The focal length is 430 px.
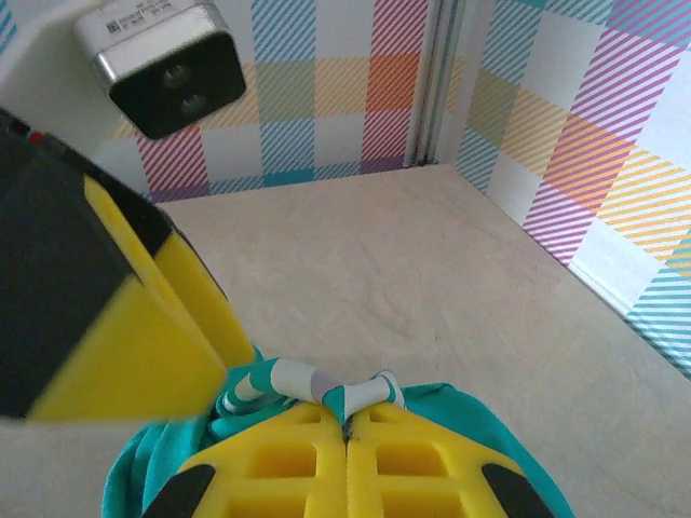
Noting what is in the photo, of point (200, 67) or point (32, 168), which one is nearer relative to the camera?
point (32, 168)

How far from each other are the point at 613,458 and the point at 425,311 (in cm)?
20.5

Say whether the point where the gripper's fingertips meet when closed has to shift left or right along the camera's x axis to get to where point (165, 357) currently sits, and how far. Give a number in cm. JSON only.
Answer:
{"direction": "left", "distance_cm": 4.1}

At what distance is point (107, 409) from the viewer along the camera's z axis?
0.293 feet

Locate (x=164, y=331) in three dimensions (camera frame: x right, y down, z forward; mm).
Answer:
(-39, 16, 93)

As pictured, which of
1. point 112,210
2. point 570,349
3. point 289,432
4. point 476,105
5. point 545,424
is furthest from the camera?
point 476,105

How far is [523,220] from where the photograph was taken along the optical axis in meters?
0.583

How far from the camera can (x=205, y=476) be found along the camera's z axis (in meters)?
0.061

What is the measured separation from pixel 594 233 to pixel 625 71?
0.559ft

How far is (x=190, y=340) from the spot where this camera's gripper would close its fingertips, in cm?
4.0

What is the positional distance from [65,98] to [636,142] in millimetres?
482

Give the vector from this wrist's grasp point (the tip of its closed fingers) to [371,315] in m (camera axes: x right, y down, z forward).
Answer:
(0.032, 0.023, 0.358)

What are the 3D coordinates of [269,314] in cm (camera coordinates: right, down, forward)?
(-7.5, 5.7, 44.5)

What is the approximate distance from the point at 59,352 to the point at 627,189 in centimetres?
50.9

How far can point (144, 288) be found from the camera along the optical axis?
0.289 feet

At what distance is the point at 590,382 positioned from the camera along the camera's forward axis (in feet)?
1.307

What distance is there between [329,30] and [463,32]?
0.200m

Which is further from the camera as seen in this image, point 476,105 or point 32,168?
point 476,105

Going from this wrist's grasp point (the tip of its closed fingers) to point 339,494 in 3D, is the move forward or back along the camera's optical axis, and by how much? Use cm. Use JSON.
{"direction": "back", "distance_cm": 3.6}

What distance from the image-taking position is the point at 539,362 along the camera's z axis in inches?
16.32

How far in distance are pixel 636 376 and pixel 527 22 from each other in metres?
0.421

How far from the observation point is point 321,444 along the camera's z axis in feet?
0.230

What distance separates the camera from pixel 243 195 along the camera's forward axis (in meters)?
0.616

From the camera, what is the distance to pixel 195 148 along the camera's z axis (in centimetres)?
62.3

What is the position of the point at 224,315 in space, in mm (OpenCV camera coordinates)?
(-47, 22, 170)

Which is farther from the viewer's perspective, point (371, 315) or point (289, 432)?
point (371, 315)

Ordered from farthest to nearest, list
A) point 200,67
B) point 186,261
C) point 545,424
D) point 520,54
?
point 520,54 > point 545,424 > point 186,261 > point 200,67
